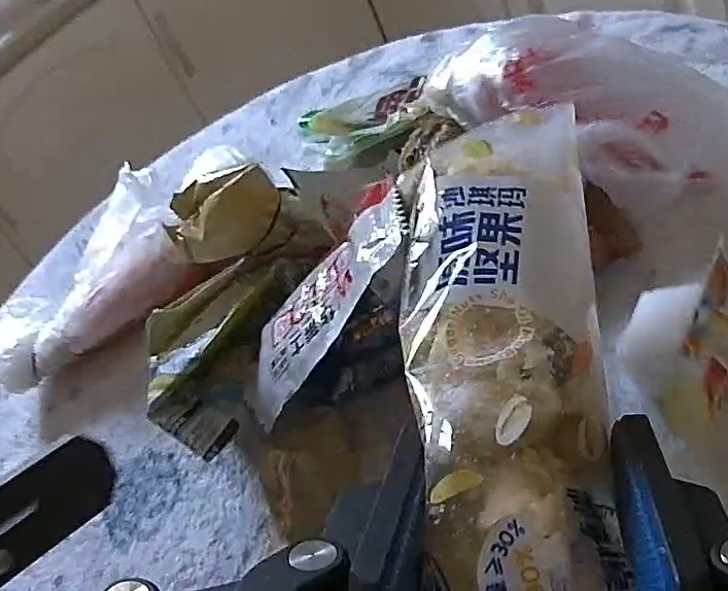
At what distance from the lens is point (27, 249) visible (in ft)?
3.330

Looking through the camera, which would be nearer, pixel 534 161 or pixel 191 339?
pixel 534 161

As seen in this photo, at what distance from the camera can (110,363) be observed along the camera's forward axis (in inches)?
10.10

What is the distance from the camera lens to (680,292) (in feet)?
0.450

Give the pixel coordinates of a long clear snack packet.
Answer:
(516, 377)

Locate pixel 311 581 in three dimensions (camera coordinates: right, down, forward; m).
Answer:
(-0.008, 0.037, 0.077)

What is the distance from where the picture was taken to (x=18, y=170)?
949 millimetres

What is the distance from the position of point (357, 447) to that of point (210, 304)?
6.3cm

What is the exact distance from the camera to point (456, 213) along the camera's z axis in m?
0.120

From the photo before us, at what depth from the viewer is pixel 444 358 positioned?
11.1 centimetres

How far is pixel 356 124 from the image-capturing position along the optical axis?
249 mm

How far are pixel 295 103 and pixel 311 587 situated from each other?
12.19 inches

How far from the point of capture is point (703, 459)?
12.8 centimetres

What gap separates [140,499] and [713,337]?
18.3 cm

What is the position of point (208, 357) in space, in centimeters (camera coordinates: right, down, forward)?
(-4.7, 1.8, 18.6)

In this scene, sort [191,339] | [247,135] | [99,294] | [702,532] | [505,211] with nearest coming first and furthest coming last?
[702,532] → [505,211] → [191,339] → [99,294] → [247,135]

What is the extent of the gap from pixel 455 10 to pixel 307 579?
1.106m

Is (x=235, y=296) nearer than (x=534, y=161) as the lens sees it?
No
